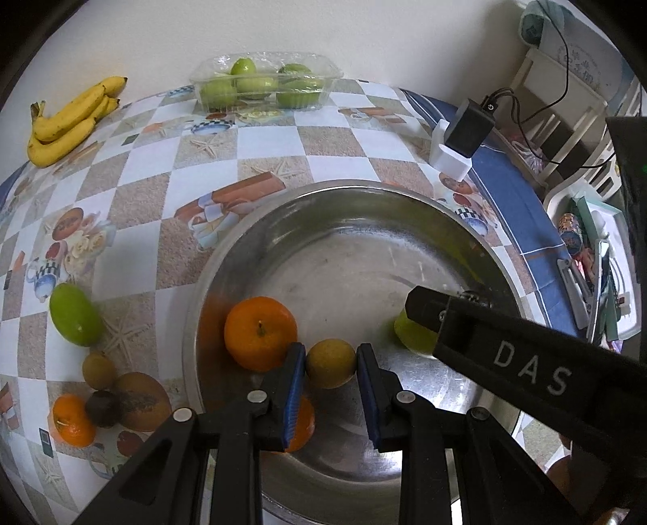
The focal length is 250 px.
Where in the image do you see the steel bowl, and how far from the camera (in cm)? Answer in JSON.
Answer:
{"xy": [348, 187], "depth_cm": 16.6}

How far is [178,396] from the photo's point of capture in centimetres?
12.1

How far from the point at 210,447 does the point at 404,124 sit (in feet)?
1.302

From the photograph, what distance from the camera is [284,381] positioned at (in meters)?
0.087

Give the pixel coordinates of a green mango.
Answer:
(75, 315)

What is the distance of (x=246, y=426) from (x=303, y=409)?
0.187ft

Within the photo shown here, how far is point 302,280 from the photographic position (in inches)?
6.51

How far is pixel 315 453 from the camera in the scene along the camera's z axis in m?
0.123

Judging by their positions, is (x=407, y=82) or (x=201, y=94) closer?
(x=201, y=94)

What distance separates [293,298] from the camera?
0.523ft

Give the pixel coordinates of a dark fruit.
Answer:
(103,408)

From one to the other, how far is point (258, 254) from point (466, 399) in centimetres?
18.1

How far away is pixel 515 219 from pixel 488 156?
0.495 ft

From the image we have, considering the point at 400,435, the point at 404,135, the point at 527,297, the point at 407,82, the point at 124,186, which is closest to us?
the point at 400,435

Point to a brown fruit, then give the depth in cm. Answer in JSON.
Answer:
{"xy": [140, 398], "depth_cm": 11.2}

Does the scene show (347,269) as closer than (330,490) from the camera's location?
No

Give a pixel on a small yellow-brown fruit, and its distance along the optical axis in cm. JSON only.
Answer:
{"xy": [330, 366], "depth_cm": 11.1}

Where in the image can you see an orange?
[73,420]

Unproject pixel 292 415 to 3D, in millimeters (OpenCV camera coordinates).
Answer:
(-12, 47, 79)

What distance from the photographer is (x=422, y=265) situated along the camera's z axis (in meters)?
0.189

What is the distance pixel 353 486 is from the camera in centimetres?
11.4

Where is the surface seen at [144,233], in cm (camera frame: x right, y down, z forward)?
(-14.7, -4.1, 15.6)

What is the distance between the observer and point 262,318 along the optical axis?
11.8 centimetres
